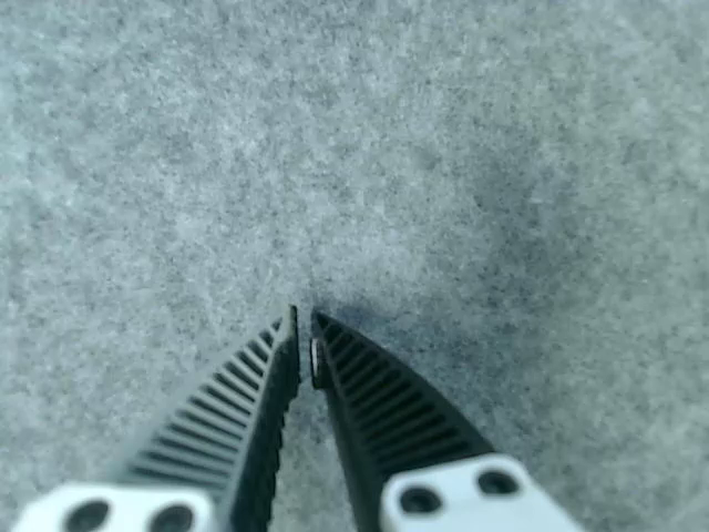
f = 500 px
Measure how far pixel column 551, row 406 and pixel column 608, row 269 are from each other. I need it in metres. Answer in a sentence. Pixel column 551, row 406 and pixel column 608, row 269 are 0.041 metres apart.
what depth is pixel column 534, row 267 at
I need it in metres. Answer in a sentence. The distance between the lens and pixel column 534, row 267 is 0.135 metres.
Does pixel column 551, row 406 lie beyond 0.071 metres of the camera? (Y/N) Y
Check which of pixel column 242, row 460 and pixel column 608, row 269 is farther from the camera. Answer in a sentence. Between pixel column 242, row 460 and pixel column 608, row 269, the one lying at greater depth is pixel column 608, row 269.
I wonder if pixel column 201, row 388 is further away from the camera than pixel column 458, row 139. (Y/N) N
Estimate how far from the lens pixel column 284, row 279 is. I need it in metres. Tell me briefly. The depth of pixel column 284, row 279 is 0.128 metres.
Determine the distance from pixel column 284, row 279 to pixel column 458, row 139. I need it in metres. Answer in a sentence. The real-world distance between pixel column 284, row 279 and pixel column 458, row 139 is approximately 0.058 metres.
